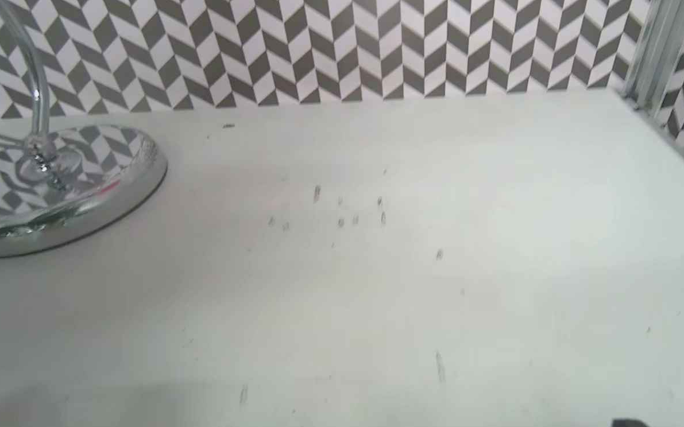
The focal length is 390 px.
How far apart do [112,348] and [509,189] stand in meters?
0.30

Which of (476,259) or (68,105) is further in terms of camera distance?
(68,105)

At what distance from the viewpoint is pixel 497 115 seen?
0.42 meters

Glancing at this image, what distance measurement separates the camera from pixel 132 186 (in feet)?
1.12

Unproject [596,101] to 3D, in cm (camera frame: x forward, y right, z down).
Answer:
(42.9, 30.2, -12.3)

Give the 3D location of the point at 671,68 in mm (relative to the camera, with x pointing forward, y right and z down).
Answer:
(395, 364, -150)

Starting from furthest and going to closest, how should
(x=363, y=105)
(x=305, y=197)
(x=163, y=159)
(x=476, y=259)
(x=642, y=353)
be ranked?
(x=363, y=105)
(x=163, y=159)
(x=305, y=197)
(x=476, y=259)
(x=642, y=353)

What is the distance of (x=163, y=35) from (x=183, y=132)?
0.10 metres

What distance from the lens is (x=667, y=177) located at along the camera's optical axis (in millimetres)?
325

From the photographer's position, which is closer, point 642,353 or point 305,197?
point 642,353

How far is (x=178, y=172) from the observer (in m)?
0.38

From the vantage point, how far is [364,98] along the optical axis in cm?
47.3

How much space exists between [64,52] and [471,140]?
1.506 feet

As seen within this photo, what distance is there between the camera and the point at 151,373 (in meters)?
0.22

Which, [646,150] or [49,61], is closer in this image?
[646,150]

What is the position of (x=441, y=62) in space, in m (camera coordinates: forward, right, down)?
(0.443, 0.119, -0.164)

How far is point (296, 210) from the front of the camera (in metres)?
0.31

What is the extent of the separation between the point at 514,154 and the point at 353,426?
27.8 cm

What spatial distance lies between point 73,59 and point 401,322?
0.47 meters

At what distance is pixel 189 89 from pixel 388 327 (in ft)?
1.28

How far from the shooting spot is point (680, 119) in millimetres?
385

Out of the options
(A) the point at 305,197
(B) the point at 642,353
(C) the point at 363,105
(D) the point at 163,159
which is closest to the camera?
(B) the point at 642,353

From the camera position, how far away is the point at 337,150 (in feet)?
1.27
